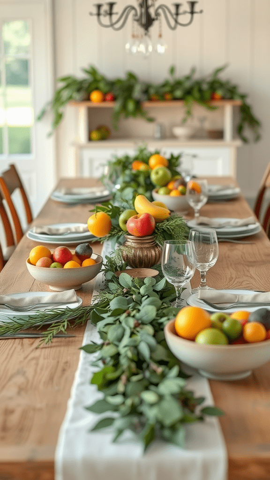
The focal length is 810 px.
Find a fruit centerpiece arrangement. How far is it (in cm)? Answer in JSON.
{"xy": [137, 228], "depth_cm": 263.1}
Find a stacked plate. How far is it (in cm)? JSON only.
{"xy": [229, 229], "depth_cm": 328.1}
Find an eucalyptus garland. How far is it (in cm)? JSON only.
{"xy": [140, 362], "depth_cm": 197.2}
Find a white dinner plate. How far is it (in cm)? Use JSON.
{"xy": [200, 303], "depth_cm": 234.2}
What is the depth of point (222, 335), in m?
1.95
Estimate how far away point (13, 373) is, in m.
2.07
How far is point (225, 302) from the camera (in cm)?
239.4
